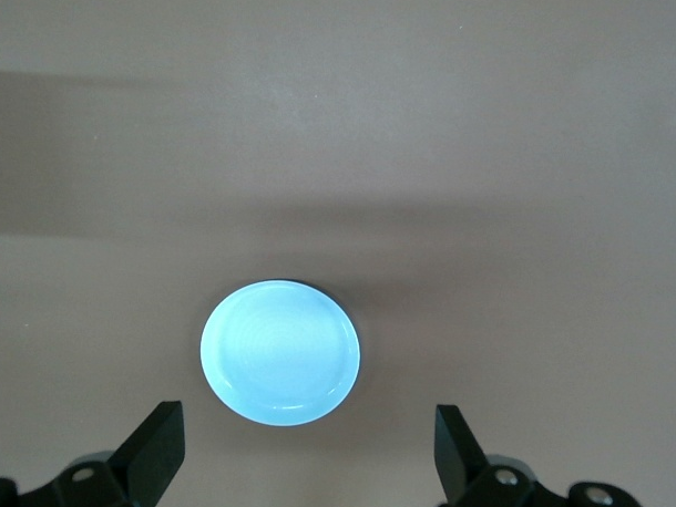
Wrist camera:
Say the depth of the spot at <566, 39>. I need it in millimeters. 433mm
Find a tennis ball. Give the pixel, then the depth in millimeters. not in the image
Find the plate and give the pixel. <282, 355>
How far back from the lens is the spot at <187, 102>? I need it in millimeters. 454mm
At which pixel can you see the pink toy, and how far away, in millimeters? not in view
